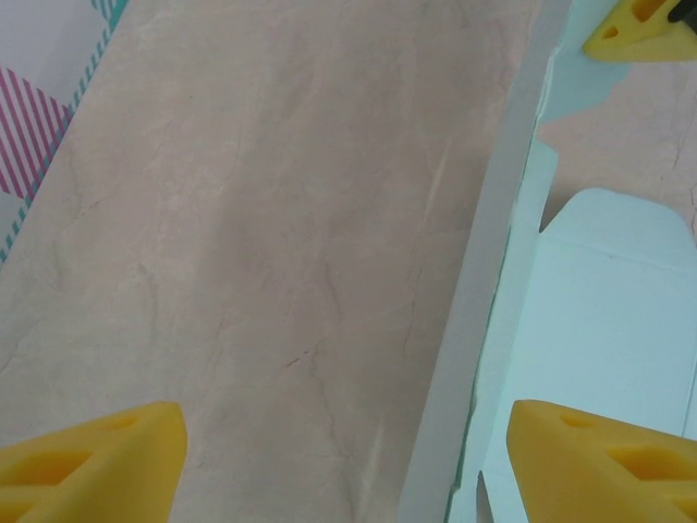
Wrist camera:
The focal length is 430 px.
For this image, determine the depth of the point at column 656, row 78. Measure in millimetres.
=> 279 millimetres.
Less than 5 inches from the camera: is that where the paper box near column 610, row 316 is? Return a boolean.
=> False
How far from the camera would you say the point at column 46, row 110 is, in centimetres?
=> 35.4 centimetres.
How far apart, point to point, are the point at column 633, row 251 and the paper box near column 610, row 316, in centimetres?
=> 4.3 centimetres.
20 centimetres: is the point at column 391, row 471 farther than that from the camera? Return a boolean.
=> True
